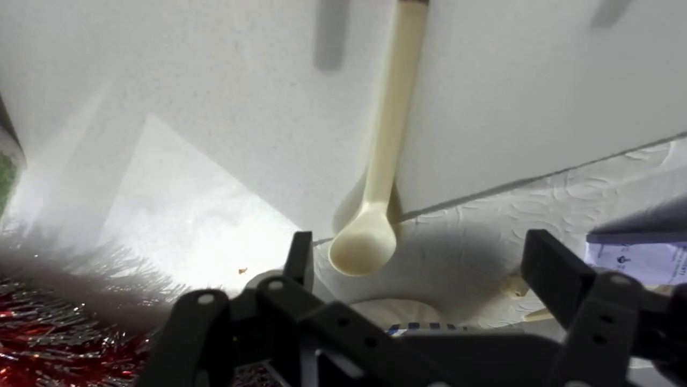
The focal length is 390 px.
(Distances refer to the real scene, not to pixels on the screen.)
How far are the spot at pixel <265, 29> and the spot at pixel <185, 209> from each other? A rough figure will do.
10 cm
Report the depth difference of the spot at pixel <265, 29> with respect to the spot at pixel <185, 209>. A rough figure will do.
-6 cm
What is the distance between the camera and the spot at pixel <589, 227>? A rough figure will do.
22 cm
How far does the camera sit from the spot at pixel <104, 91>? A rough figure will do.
14 cm
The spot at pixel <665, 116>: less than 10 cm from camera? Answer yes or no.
No
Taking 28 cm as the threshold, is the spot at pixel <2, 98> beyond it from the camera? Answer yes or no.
No
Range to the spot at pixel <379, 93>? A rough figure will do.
15 cm
